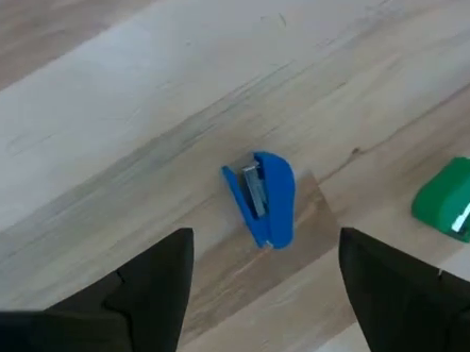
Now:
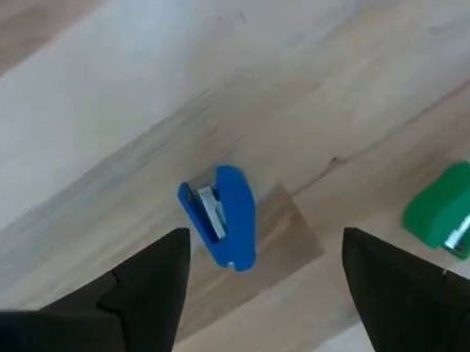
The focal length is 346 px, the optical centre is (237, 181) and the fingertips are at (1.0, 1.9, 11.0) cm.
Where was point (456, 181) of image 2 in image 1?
[458, 171]
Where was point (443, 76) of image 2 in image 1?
[448, 79]
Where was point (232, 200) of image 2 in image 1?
[275, 178]
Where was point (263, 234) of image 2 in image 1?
[297, 214]
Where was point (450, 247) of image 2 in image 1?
[455, 230]
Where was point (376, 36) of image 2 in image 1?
[394, 44]
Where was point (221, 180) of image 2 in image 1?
[264, 160]
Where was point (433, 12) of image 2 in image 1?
[440, 25]
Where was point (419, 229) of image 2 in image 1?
[428, 214]
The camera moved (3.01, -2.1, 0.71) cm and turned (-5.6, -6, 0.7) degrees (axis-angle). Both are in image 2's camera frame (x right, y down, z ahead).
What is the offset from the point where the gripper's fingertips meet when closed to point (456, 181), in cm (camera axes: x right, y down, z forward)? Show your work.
Match in image 1: (458, 171)
Lens distortion: small
With the camera's turn undone = (458, 171) rotated by (5.6, 6, -0.7) degrees = (515, 132)
Parallax in x = 515 − 456 = 59 px
Pixels from centre = 515 − 237 = 278 px
Depth = (focal length × move right − pixels from centre × move ahead) ÷ parallax = (346 × 3.01 − 278 × 0.71) ÷ 59 = (1041.46 − 197.38) ÷ 59 = 844.08 ÷ 59 = 14.3 cm
Right of the camera = (x − centre x) × depth ÷ focal length = (456 − 237) × 14.3 ÷ 346 = 9.1 cm
Down from the camera = (y − centre y) × depth ÷ focal length = (181 − 181) × 14.3 ÷ 346 = 0.0 cm
Offset = (right, down, depth) − fingertips = (9.1, 0.0, 14.3) − (1.0, 1.9, 11.0) = (8.1, -1.9, 3.3) cm
If I closed now, would that point be between the fingertips? no
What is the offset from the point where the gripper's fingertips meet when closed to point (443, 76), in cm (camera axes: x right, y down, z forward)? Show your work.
Match in image 1: (448, 79)
Lens distortion: small
With the camera's turn undone = (448, 79) rotated by (5.6, 6, -0.7) degrees = (509, 28)
Parallax in x = 509 − 443 = 66 px
Pixels from centre = 509 − 237 = 272 px
Depth = (focal length × move right − pixels from centre × move ahead) ÷ parallax = (346 × 3.01 − 272 × 0.71) ÷ 66 = (1041.46 − 193.12) ÷ 66 = 848.34 ÷ 66 = 12.9 cm
Right of the camera ≈ 7.9 cm
Down from the camera ≈ -4.0 cm
Offset = (right, down, depth) − fingertips = (7.9, -4.0, 12.9) − (1.0, 1.9, 11.0) = (6.9, -5.9, 1.9) cm
If I closed now, would that point be between the fingertips? no
